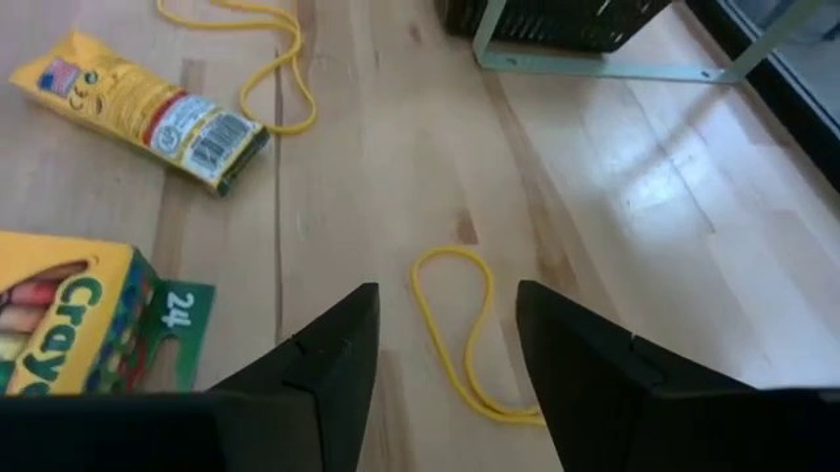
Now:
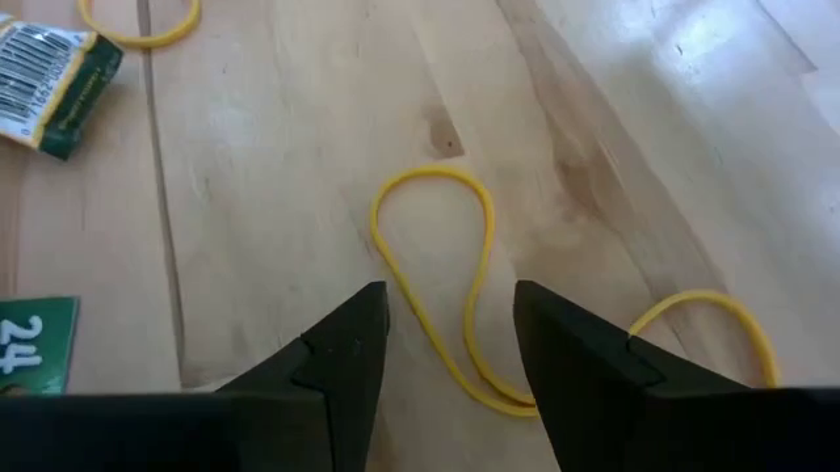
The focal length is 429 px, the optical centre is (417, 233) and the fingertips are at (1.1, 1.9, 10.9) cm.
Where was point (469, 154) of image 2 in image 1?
[481, 244]
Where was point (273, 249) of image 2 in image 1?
[346, 281]
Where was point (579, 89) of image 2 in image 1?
[557, 216]
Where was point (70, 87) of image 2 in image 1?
[241, 153]
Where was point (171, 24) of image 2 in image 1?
[296, 121]
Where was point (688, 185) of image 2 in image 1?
[623, 294]
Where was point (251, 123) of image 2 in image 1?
[340, 196]
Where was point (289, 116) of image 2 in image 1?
[365, 196]
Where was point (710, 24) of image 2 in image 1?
[650, 189]
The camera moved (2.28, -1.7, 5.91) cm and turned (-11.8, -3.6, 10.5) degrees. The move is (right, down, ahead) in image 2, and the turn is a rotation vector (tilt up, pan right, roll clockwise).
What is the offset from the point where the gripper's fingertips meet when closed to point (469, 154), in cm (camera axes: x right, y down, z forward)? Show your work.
In image 1: (481, 244)
Lens distortion: small
With the camera's turn undone = (481, 244) rotated by (11.8, 3.6, -10.5) degrees = (503, 140)
Disparity in x = 503 − 469 = 34 px
Pixels from centre = 503 − 417 = 86 px
Depth = (focal length × move right − pixels from centre × move ahead) / disparity = (429 × 2.28 − 86 × 5.91) / 34 = (978.12 − 508.26) / 34 = 469.86 / 34 = 13.8 cm
Right of the camera = (x − centre x) × depth / focal length = (469 − 417) × 13.8 / 429 = 1.7 cm
Down from the camera = (y − centre y) × depth / focal length = (154 − 233) × 13.8 / 429 = -2.5 cm
From the fingertips = (right, down, depth) − fingertips = (1.7, -2.5, 13.8) − (1.1, 1.9, 10.9) = (0.6, -4.4, 2.9) cm
If I closed now, would that point be between the fingertips? no
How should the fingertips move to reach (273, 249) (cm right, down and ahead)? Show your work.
In image 1: (346, 281)
Lens distortion: small
With the camera's turn undone = (346, 281) rotated by (11.8, 3.6, -10.5) degrees = (375, 202)
Disparity in x = 375 − 273 = 102 px
Pixels from centre = 375 − 417 = -42 px
Depth = (focal length × move right − pixels from centre × move ahead) / disparity = (429 × 2.28 − (-42) × 5.91) / 102 = (978.12 − (-248.22)) / 102 = 1226.34 / 102 = 12.0 cm
Right of the camera = (x − centre x) × depth / focal length = (273 − 417) × 12.0 / 429 = -4.0 cm
Down from the camera = (y − centre y) × depth / focal length = (249 − 233) × 12.0 / 429 = 0.4 cm
From the fingertips = (right, down, depth) − fingertips = (-4.0, 0.4, 12.0) − (1.1, 1.9, 10.9) = (-5.1, -1.5, 1.1) cm
If I closed now, would that point be between the fingertips? no
